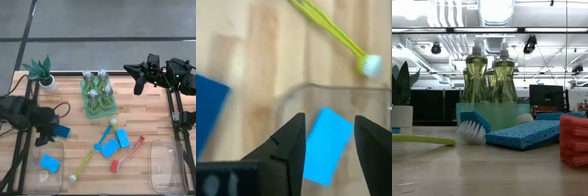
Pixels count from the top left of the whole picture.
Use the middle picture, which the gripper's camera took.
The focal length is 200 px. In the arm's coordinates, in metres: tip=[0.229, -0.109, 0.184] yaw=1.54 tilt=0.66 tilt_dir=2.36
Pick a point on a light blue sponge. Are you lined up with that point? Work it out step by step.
Light blue sponge: pixel (326, 146)
Spot straight below the gripper: (260, 116)
Gap right in the picture ≈ 0.095 m
Gap up in the picture ≈ -0.046 m
Picture right, in the arm's axes = (cos(yaw), sin(yaw)) = (cos(1.54), sin(1.54)) = (0.031, 1.000)
Picture up, in the arm's axes = (-sin(yaw), cos(yaw)) = (-1.000, 0.031)
Move = gap right × picture right + gap up × picture up = 0.095 × (0.031, 1.000) + (-0.046) × (-1.000, 0.031) = (0.049, 0.094) m
Target = tip + move = (0.229, -0.109) + (0.049, 0.094) = (0.278, -0.015) m
Distance to move = √(0.049² + 0.094²) = 0.106 m
Lined up (within 0.02 m)? 0.106 ≥ 0.02, so no
